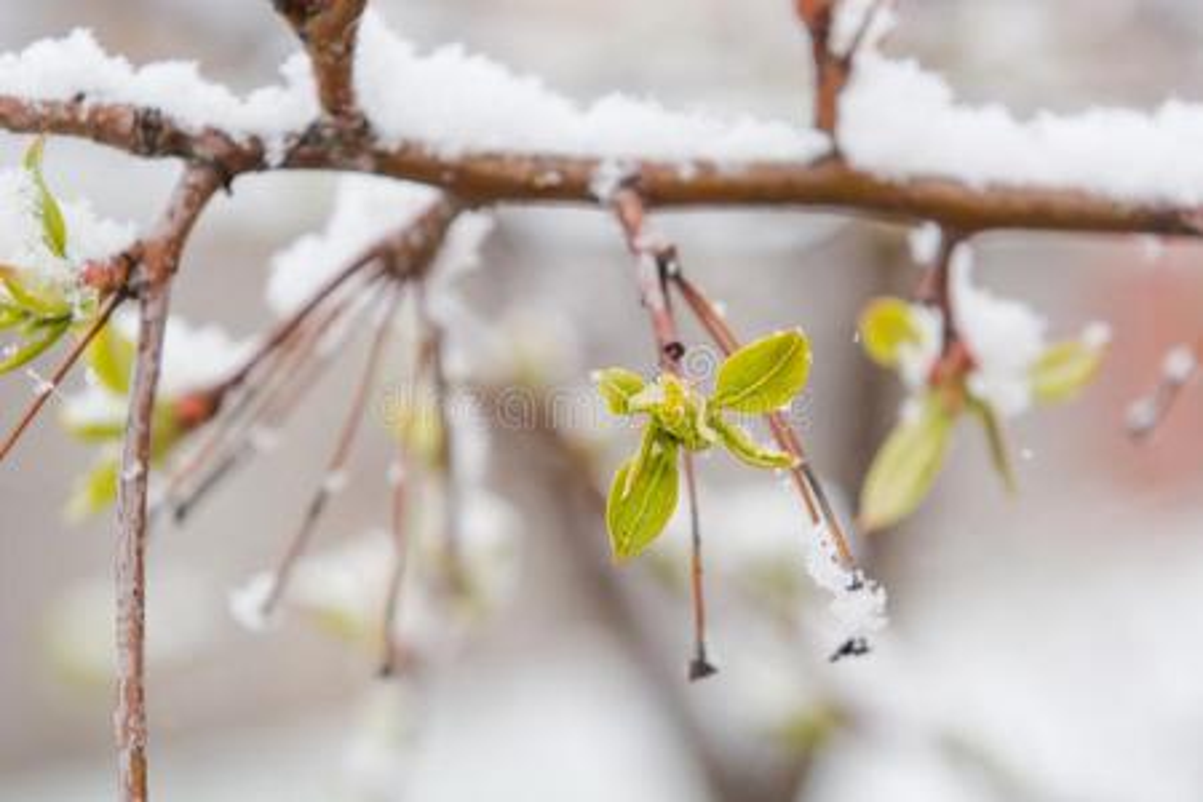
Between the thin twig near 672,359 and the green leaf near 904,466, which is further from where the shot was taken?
the green leaf
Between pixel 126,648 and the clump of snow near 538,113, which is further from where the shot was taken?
the clump of snow near 538,113
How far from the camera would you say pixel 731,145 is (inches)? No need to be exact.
15 in
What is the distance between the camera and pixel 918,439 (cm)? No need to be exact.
40 cm
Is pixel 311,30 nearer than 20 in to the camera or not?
yes
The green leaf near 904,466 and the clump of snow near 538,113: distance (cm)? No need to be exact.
10 cm
